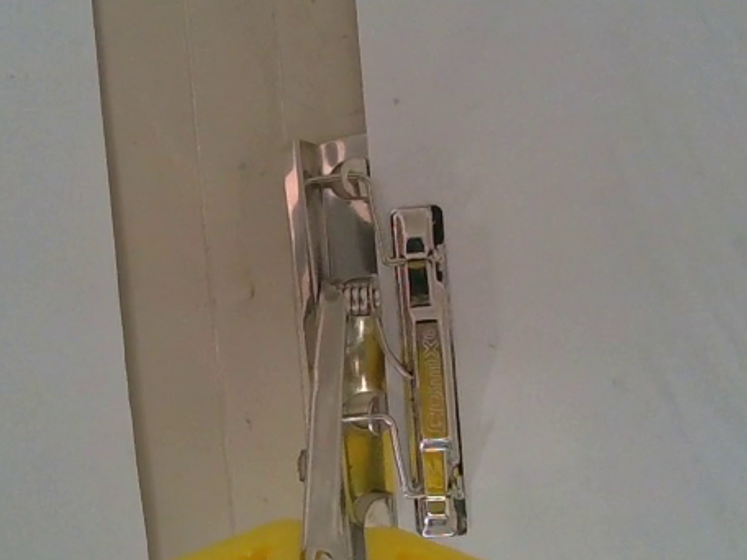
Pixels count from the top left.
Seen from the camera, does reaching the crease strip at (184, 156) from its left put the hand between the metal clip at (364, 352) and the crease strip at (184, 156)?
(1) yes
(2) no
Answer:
2
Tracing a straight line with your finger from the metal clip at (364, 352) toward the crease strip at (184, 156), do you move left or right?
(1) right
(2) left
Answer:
2
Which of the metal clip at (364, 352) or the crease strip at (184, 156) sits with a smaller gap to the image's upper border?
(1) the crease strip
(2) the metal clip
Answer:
1
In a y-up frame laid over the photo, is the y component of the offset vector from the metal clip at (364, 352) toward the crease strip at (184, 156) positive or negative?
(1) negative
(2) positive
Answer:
2
